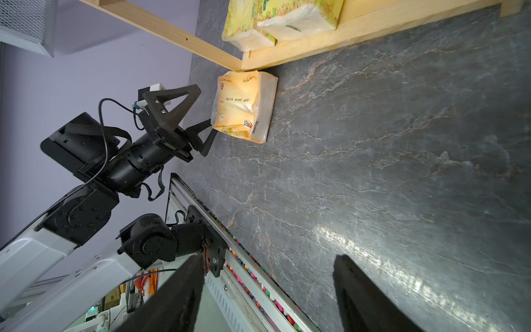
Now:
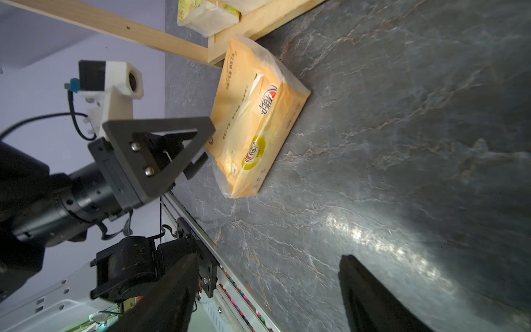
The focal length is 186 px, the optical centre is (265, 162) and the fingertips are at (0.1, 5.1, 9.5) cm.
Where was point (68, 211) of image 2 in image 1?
[131, 164]
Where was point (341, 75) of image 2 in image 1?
[355, 98]
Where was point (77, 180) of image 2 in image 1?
[135, 145]
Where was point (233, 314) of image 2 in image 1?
[239, 290]
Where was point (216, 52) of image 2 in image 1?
[251, 65]
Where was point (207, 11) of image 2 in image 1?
[252, 35]
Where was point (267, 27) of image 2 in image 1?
[298, 55]
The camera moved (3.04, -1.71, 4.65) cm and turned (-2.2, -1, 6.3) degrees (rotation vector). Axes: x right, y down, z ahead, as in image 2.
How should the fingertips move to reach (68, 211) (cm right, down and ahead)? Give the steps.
In image 1: (131, 164)
Lens distortion: small
Without the rotation = (131, 164) rotated by (2.2, 1, -6.3) degrees = (137, 171)
Disparity in x = 137 - 68 = 69 px
Pixels from centre = 137 - 265 = -128 px
Depth = (focal length × move right - pixels from centre × move ahead) / disparity = (186 × 3.04 - (-128) × 4.65) / 69 = (565.44 - (-595.2)) / 69 = 1160.64 / 69 = 16.8 cm
Right of the camera ≈ -17.9 cm
Down from the camera ≈ 4.1 cm
Offset = (right, down, depth) - fingertips = (-17.9, 4.1, 16.8) - (0.1, 5.1, 9.5) = (-18.0, -1.0, 7.3) cm
Between the fingers? no
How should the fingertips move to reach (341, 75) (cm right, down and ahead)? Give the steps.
In image 1: (355, 98)
Lens distortion: small
Without the rotation = (355, 98) rotated by (2.2, 1, -6.3) degrees = (352, 79)
Disparity in x = 352 - 341 = 11 px
Pixels from centre = 352 - 265 = 87 px
Depth = (focal length × move right - pixels from centre × move ahead) / disparity = (186 × 3.04 - 87 × 4.65) / 11 = (565.44 - 404.55) / 11 = 160.89 / 11 = 14.6 cm
Right of the camera ≈ 5.9 cm
Down from the camera ≈ -6.2 cm
Offset = (right, down, depth) - fingertips = (5.9, -6.2, 14.6) - (0.1, 5.1, 9.5) = (5.8, -11.3, 5.1) cm
Between the fingers? no
